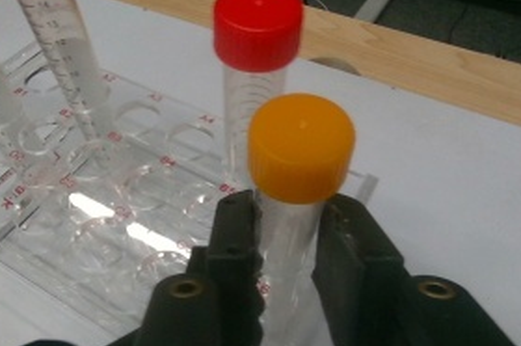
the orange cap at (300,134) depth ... 6.2 centimeters.
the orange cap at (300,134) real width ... 1.6 centimeters.
